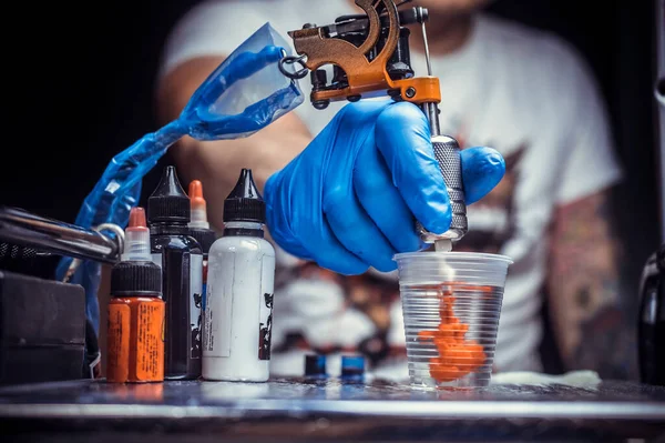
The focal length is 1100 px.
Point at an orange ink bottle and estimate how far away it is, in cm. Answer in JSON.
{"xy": [135, 310], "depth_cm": 61.3}
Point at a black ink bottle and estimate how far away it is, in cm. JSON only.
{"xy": [176, 275], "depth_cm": 65.5}
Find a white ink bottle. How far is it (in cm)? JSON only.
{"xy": [239, 291], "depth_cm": 64.8}
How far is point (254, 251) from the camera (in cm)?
65.4
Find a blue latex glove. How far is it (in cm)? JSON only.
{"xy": [368, 189], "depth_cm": 71.6}
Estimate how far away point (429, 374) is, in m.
0.618
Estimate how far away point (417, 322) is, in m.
0.624
